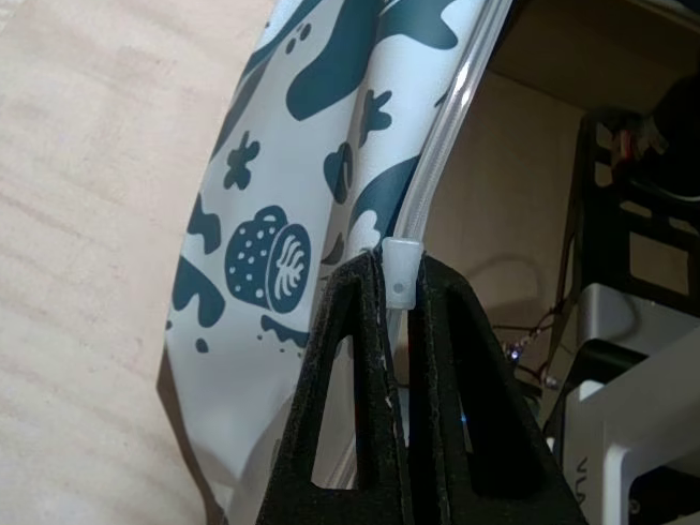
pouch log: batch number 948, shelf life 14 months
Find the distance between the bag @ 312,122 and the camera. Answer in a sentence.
The bag @ 312,122 sits about 164 mm away.

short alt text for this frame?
Black gripper holding the slider of a patterned zip bag

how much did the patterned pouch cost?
Can't tell, the photo doesn't show what it cost.

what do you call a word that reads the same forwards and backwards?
It's called a palindrome, like "level".

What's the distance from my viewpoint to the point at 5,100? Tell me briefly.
Close to 249 mm.

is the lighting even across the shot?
No, bright on the left, darker on the right

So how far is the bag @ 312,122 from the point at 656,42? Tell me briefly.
Close to 1467 mm.

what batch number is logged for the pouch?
948

